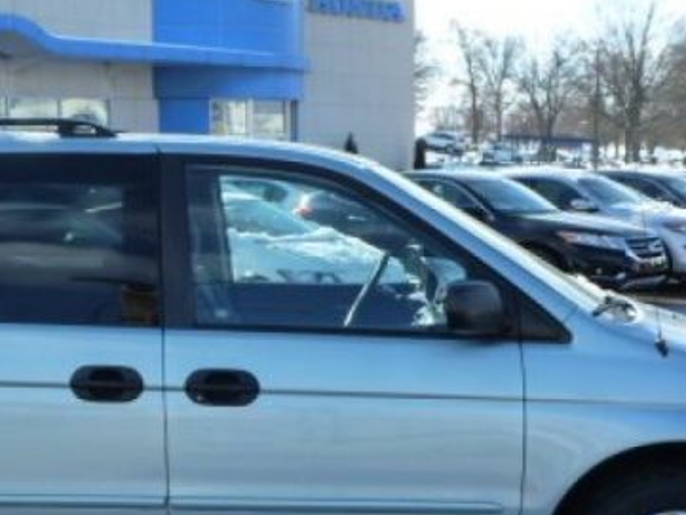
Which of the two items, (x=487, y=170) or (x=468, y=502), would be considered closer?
(x=468, y=502)

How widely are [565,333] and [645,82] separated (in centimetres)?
8219

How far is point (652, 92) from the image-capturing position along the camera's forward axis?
274 feet

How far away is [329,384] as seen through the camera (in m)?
3.84

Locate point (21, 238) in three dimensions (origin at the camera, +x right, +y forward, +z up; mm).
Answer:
(-1081, 3951, 68)

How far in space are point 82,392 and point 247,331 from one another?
0.57m

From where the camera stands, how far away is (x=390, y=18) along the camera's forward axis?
1562 inches

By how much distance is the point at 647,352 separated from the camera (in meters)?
4.03

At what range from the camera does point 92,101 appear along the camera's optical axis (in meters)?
28.3

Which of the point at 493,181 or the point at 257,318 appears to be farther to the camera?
the point at 493,181

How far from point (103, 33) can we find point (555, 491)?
27.1m

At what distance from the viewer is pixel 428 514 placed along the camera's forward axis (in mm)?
3898

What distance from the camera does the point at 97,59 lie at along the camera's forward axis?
27538 millimetres

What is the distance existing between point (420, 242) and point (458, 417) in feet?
2.03

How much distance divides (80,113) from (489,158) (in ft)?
149

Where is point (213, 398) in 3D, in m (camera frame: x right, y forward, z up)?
(-0.42, 3.81, -0.45)

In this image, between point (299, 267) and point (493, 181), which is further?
point (493, 181)

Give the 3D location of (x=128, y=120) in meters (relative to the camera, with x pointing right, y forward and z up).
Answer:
(-5.29, 29.35, 3.38)

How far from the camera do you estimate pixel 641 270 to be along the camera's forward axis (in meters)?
14.0

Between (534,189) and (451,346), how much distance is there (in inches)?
501

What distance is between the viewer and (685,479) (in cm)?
404
